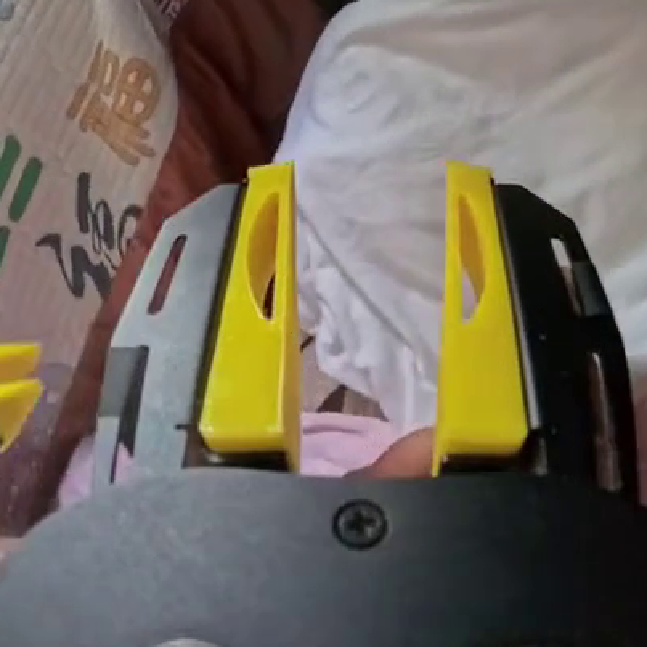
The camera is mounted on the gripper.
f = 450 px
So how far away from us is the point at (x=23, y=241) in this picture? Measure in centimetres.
About 54.8 cm from the camera.
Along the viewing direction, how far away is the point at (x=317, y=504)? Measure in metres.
Maybe 0.056 m.
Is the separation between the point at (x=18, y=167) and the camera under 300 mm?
no
